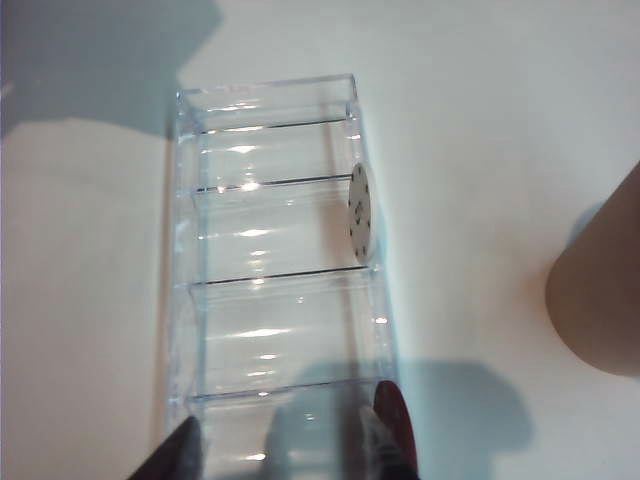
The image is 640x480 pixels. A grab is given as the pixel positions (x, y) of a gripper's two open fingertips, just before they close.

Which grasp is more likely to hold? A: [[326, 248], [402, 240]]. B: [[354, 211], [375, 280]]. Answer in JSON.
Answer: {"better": "A", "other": "finger_hits_object"}

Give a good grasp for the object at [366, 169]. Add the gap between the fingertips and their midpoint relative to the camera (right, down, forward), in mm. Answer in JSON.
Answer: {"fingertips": [[323, 227], [400, 223]], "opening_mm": 30, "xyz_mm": [14, -5, 179]}

